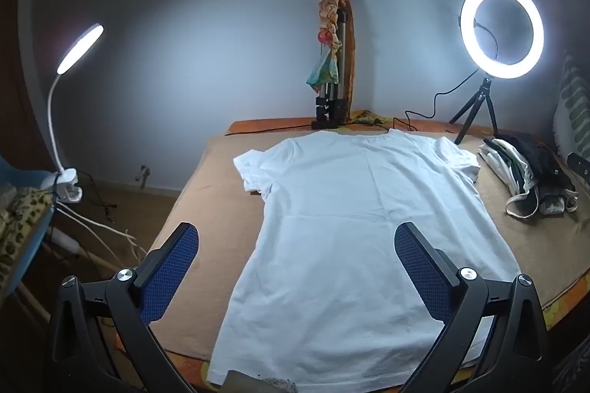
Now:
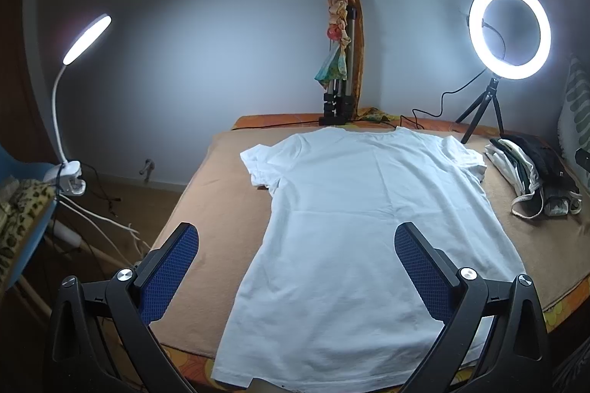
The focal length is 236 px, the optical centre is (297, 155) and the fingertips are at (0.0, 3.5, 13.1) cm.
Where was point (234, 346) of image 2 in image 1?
[228, 349]
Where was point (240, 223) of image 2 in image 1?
[233, 228]
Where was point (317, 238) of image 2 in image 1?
[309, 242]
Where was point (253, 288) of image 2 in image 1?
[246, 293]
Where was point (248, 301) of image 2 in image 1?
[241, 305]
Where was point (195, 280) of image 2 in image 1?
[189, 284]
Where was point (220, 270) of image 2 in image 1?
[214, 274]
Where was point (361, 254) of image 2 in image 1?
[353, 257]
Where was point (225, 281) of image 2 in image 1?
[219, 285]
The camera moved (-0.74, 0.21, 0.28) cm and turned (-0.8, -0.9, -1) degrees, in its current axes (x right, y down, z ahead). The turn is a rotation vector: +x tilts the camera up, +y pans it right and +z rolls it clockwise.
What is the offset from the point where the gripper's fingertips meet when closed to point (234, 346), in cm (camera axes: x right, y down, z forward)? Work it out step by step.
Same point in image 1: (228, 349)
Lens distortion: too large to triangulate
Estimated depth: about 17.2 cm
Right of the camera: about -6.3 cm
Down from the camera: about 19.1 cm
Offset = (right, down, depth) - fingertips = (-6.3, 19.1, 17.2) - (0.0, 3.5, 13.1) = (-6.3, 15.6, 4.1) cm
Would closing now pinch that exact spot? no
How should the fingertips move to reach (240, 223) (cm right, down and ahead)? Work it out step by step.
Same point in image 1: (233, 228)
Lens distortion: small
With the camera's turn undone = (233, 228) rotated by (0.8, 0.9, 1) degrees = (236, 223)
Parallax in x = 236 - 240 = -4 px, too small to triangulate
Estimated depth: about 32.1 cm
Right of the camera: about -8.2 cm
Down from the camera: about 9.7 cm
Offset = (right, down, depth) - fingertips = (-8.2, 9.7, 32.1) - (0.0, 3.5, 13.1) = (-8.2, 6.2, 19.0) cm
Would closing now pinch that exact spot? no
